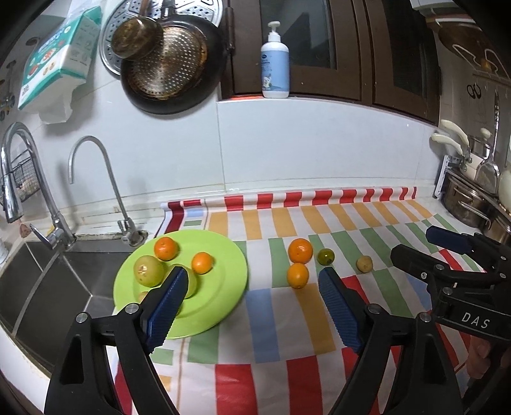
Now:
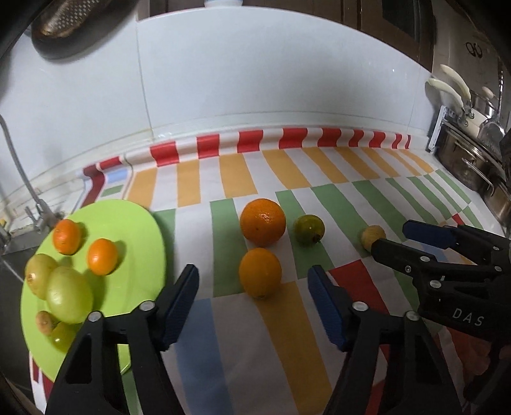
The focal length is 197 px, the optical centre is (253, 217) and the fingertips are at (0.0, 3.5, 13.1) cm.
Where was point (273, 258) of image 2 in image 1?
[305, 267]
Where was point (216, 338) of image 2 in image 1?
[272, 307]
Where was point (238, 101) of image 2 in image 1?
[286, 170]
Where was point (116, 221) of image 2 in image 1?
[206, 244]
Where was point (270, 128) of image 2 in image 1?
[307, 191]
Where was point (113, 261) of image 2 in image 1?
[209, 267]
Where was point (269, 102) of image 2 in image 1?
[307, 171]
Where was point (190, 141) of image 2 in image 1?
[253, 196]
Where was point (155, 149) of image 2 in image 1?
[228, 199]
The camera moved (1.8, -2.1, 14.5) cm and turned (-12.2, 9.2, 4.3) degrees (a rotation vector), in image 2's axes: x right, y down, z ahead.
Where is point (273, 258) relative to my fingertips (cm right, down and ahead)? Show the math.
Same point in image 1: (305, 267)
Lens distortion: too large to triangulate
Depth ≈ 14.0 cm
Right of the camera = (x − centre x) × depth / focal length = (273 − 253) × 14.0 / 197 = 1.4 cm
Down from the camera = (y − centre y) × depth / focal length = (258 − 217) × 14.0 / 197 = 2.9 cm
From the fingertips = (right, down, depth) − fingertips = (1.4, 2.9, 14.0) − (0.0, 3.5, 13.1) = (1.4, -0.6, 0.9) cm
Between the fingers? maybe
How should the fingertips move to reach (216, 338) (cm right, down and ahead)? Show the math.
Same point in image 1: (272, 307)
Lens distortion: noticeable, but triangulation still works here
Corrected for the turn = (272, 307) rotated by (12.2, -9.2, -4.3) degrees = (245, 259)
Parallax in y = 259 − 338 = -79 px
Pixels from centre = 259 − 217 = 42 px
Depth = (focal length × move down − pixels from centre × move ahead) / parallax = (197 × (-2.1) − 42 × 14.5) / (-79) = (-413.7 − 609) / (-79) = -1022.7 / (-79) = 12.9 cm
Right of the camera ≈ -2.9 cm
Down from the camera ≈ 9.4 cm
From the fingertips = (right, down, depth) − fingertips = (-2.9, 9.4, 12.9) − (0.0, 3.5, 13.1) = (-2.9, 5.9, -0.2) cm
Between the fingers? no
